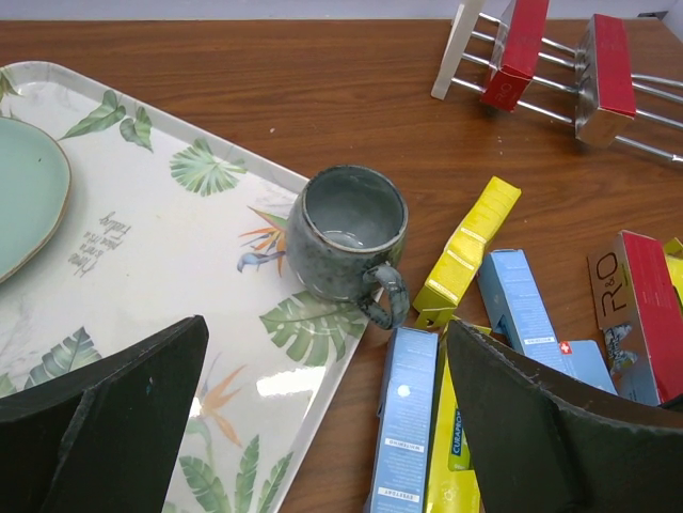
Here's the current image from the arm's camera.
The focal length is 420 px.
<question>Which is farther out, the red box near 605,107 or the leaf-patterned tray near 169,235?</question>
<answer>The red box</answer>
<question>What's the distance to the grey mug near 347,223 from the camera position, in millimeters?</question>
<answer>372 millimeters</answer>
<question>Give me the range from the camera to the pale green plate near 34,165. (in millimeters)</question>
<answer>365 millimeters</answer>
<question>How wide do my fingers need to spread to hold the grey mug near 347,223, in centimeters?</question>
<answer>8.7 centimeters</answer>
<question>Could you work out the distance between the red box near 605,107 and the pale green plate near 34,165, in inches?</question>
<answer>22.3 inches</answer>
